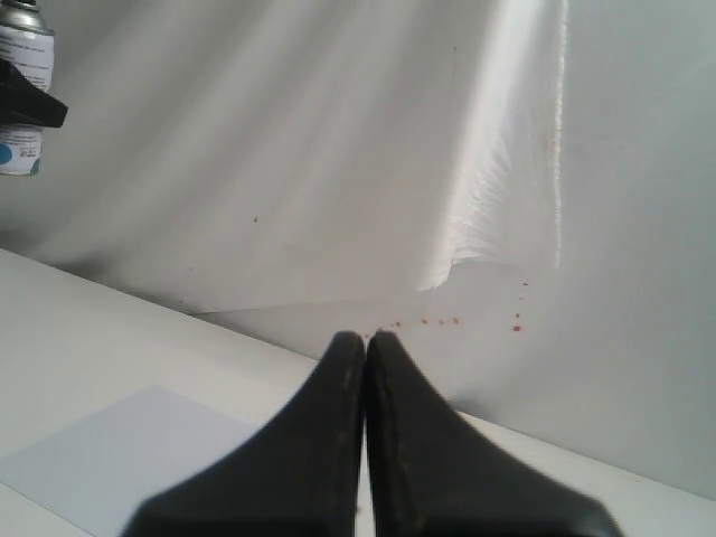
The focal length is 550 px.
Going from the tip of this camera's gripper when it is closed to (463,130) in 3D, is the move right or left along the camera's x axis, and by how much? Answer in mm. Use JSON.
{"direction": "right", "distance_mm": 129}

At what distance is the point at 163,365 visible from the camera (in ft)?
2.483

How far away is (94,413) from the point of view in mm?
629

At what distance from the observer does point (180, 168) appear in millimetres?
868

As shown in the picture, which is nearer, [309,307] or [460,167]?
[460,167]

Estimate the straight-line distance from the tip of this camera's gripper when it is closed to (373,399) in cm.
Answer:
2.5

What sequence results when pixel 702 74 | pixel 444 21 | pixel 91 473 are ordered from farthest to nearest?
pixel 444 21
pixel 702 74
pixel 91 473

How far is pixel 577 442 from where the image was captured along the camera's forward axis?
2.385ft

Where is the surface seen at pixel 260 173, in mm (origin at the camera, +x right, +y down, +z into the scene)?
(-143, -108, 813)

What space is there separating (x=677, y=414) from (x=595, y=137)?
1.141 ft

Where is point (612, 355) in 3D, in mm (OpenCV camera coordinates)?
(316, 134, 687)

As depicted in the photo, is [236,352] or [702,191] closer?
[702,191]

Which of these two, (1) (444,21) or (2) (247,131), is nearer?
(1) (444,21)

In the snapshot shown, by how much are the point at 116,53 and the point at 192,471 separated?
65.5cm

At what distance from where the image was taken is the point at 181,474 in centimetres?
55.6

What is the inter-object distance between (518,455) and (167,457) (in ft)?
1.376

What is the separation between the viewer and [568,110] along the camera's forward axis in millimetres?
649

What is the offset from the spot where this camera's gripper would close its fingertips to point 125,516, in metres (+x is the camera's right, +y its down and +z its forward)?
(-0.206, 0.205, 0.372)

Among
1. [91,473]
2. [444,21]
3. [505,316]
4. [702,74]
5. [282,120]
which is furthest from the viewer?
[282,120]

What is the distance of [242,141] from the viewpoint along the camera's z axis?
81.8 cm

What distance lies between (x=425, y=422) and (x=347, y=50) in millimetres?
705

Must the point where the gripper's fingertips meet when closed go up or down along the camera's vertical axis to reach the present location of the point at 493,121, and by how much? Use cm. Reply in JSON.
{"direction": "up", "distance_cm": 18.6}

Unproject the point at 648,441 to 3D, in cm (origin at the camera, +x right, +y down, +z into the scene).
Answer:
(36.2, 24.1, 69.1)

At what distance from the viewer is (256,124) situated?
802 mm

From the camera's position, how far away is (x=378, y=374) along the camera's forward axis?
0.095 m

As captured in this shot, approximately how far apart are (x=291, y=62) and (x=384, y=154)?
7.34 inches

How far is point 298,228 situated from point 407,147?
0.674 feet
